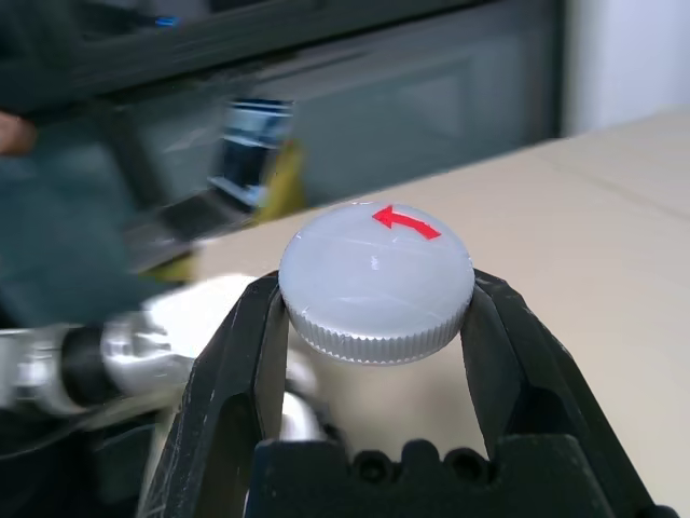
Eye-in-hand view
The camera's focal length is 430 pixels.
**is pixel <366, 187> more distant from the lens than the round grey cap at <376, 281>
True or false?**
true

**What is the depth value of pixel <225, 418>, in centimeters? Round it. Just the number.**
8

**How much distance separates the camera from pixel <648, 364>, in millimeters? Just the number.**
327

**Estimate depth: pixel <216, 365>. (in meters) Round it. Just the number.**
0.09

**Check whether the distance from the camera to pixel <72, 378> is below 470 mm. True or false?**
true

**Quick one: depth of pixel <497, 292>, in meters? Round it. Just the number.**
0.11

